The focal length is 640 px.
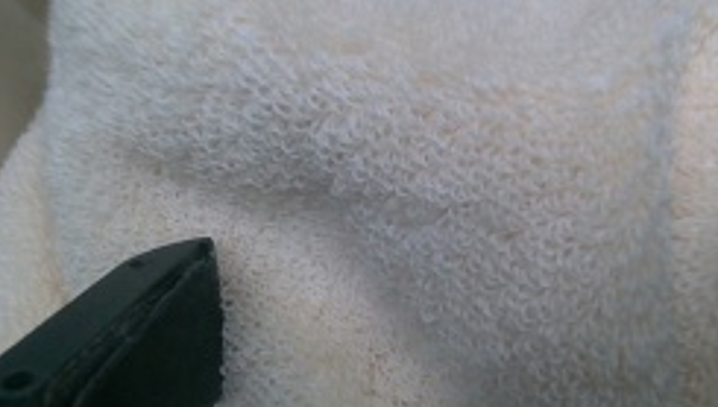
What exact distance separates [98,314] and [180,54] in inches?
1.48

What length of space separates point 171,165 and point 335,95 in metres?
0.03

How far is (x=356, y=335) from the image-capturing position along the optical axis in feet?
0.27

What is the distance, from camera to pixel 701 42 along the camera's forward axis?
0.281ft

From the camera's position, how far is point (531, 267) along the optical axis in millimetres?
69

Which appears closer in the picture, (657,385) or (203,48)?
(657,385)

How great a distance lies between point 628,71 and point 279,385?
0.190ft

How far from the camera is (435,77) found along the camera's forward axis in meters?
0.07

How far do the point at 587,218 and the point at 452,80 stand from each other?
2.3 centimetres

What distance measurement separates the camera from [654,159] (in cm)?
7.0

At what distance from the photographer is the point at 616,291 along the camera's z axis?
66mm

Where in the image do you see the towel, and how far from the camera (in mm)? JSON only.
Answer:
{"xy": [458, 171], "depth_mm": 72}

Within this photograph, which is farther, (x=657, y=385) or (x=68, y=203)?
(x=68, y=203)

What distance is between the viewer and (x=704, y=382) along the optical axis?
0.224ft

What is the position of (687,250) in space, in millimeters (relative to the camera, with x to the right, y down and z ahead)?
(38, 5, 70)

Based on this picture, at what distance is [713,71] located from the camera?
8.2 cm

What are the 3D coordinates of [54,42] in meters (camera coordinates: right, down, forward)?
(-0.046, -0.024, 0.105)
